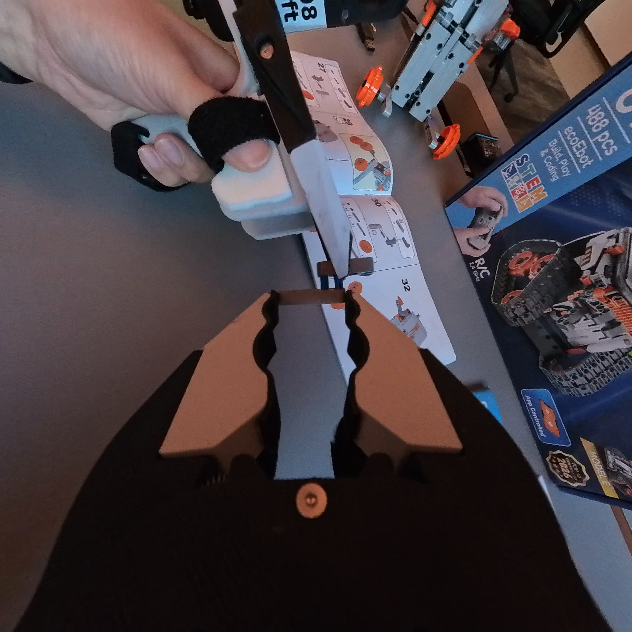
Given the surface at (469, 166) and the surface at (599, 390), the farther one from the lens is the surface at (469, 166).
Between the surface at (174, 390) and the surface at (610, 609), the one more in the foreground is the surface at (174, 390).
The distance between the lens and the surface at (479, 9) is 10.2 inches.
The surface at (566, 366) lies at a distance from the surface at (479, 9) of about 13.8 inches.
Of the surface at (491, 211) and the surface at (566, 366), the one with the larger depth is the surface at (491, 211).
Taking depth into account, the surface at (599, 390) and the surface at (174, 390) are 12.3 inches apart.
